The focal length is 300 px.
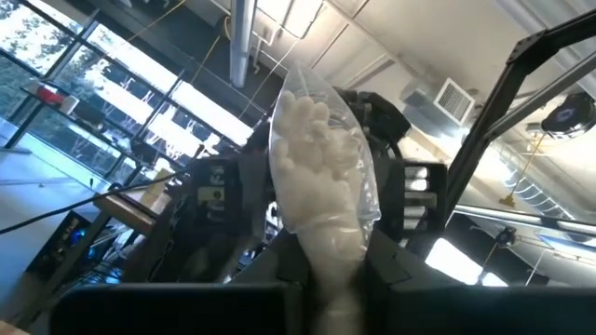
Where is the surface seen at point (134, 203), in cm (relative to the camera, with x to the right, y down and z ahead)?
(-97.6, 19.4, 176.9)

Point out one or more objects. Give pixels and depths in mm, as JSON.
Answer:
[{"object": "bag", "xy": [321, 158], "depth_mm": 86}]

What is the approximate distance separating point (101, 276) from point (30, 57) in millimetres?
3337

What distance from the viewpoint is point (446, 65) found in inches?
107.38

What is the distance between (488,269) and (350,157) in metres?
5.597

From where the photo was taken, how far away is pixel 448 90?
2712 millimetres

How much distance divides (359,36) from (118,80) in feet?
10.302

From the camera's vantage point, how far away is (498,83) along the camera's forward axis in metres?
0.631

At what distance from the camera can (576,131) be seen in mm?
2086

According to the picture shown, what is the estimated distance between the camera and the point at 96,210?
2.323m

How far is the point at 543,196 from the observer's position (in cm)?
286.0

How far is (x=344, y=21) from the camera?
294.8 centimetres

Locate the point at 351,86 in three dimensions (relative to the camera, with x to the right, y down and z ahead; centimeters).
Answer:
(64.3, -105.2, 375.8)

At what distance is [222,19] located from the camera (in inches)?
157.59

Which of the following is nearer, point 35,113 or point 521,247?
point 35,113

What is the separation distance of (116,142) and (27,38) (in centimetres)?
167.2

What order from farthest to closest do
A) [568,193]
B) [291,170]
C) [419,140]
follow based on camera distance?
[419,140]
[568,193]
[291,170]

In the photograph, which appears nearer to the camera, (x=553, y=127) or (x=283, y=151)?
(x=283, y=151)
